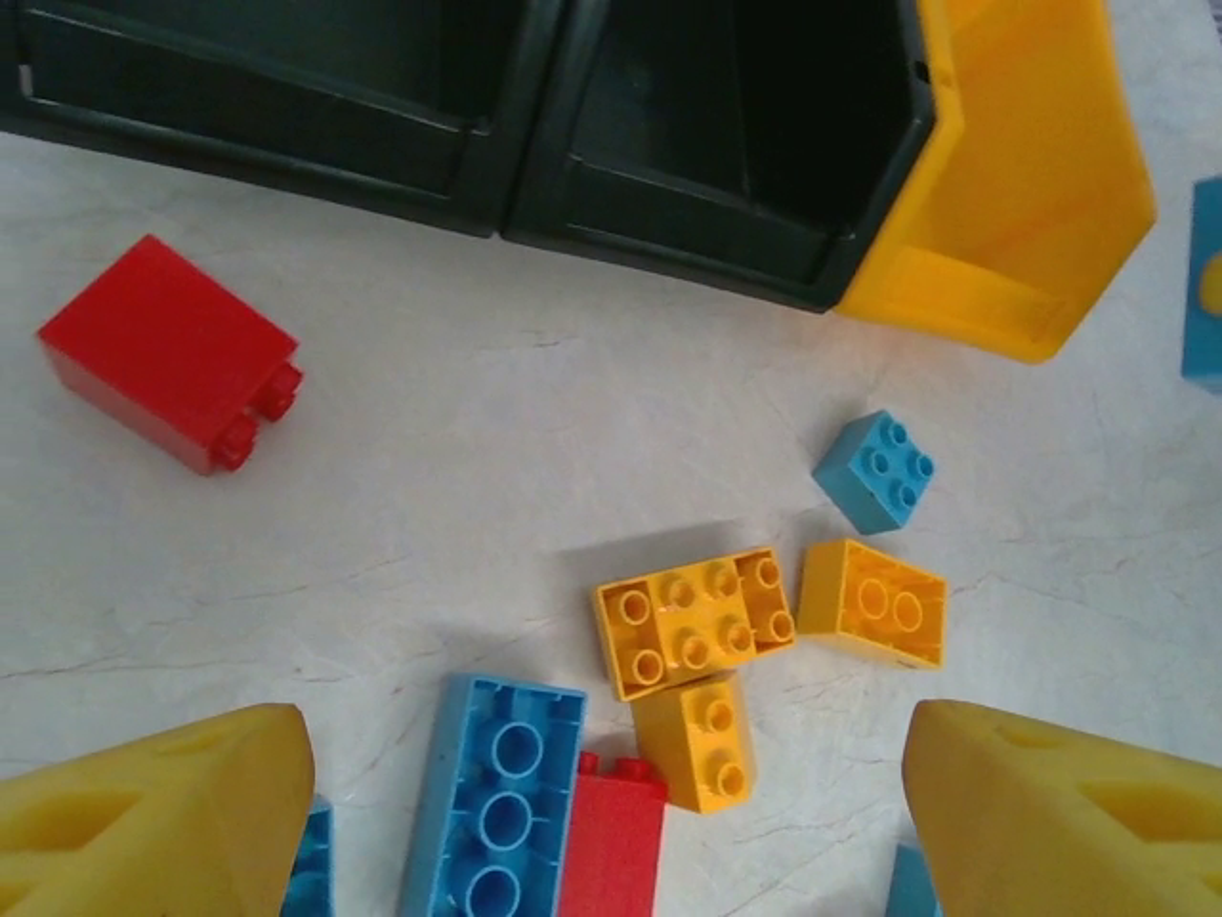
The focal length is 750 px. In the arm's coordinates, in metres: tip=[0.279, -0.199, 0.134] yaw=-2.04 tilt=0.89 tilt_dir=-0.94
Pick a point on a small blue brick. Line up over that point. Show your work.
Small blue brick: at (316, 874)
Where the gripper would land: (384, 723)
Offset right in the picture ≈ -0.016 m
Offset up in the picture ≈ -0.030 m
Picture right, in the arm's axes = (cos(yaw), sin(yaw)) = (cos(-2.04), sin(-2.04)) = (-0.452, -0.892)
Picture up, in the arm's axes = (-sin(yaw), cos(yaw)) = (0.892, -0.452)
Move = offset right × picture right + offset up × picture up = -0.016 × (-0.452, -0.892) + (-0.030) × (0.892, -0.452) = (-0.020, 0.028) m
Goal = tip + move = (0.279, -0.199) + (-0.020, 0.028) = (0.259, -0.171) m
Distance to move = √((-0.020)² + 0.028²) = 0.034 m
Lined up before moving (within 0.02 m)? 0.034 ≥ 0.02, so no
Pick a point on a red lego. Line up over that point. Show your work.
Red lego: at (155, 344)
Where the gripper would land: (384, 723)
Offset right in the picture ≈ -0.061 m
Offset up in the picture ≈ 0.077 m
Picture right, in the arm's axes = (cos(yaw), sin(yaw)) = (cos(-2.04), sin(-2.04)) = (-0.452, -0.892)
Picture up, in the arm's axes = (-sin(yaw), cos(yaw)) = (0.892, -0.452)
Move = offset right × picture right + offset up × picture up = -0.061 × (-0.452, -0.892) + 0.077 × (0.892, -0.452) = (0.096, 0.020) m
Goal = tip + move = (0.279, -0.199) + (0.096, 0.020) = (0.375, -0.179) m
Distance to move = √(0.096² + 0.020²) = 0.098 m
Lined up before moving (within 0.02 m)? 0.098 ≥ 0.02, so no
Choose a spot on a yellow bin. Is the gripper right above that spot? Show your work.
Yellow bin: at (1024, 205)
Where the gripper would land: (384, 723)
Offset right in the picture ≈ 0.248 m
Offset up in the picture ≈ 0.209 m
Picture right, in the arm's axes = (cos(yaw), sin(yaw)) = (cos(-2.04), sin(-2.04)) = (-0.452, -0.892)
Picture up, in the arm's axes = (-sin(yaw), cos(yaw)) = (0.892, -0.452)
Move = offset right × picture right + offset up × picture up = 0.248 × (-0.452, -0.892) + 0.209 × (0.892, -0.452) = (0.074, -0.316) m
Goal = tip + move = (0.279, -0.199) + (0.074, -0.316) = (0.353, -0.515) m
Distance to move = √(0.074² + (-0.316)²) = 0.325 m
Lined up (within 0.02 m)? 0.325 ≥ 0.02, so no
